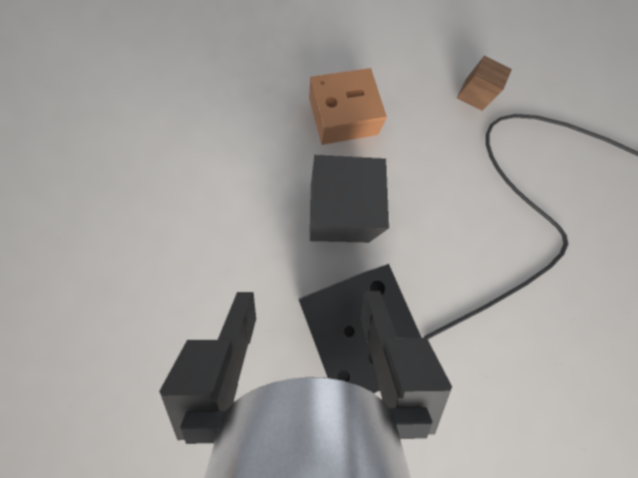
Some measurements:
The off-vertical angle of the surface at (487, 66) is 90°.
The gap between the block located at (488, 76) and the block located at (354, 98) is 0.110 m.
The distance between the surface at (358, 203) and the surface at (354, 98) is 0.129 m.
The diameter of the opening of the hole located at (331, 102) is 0.013 m.
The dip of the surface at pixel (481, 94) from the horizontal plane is 90°.
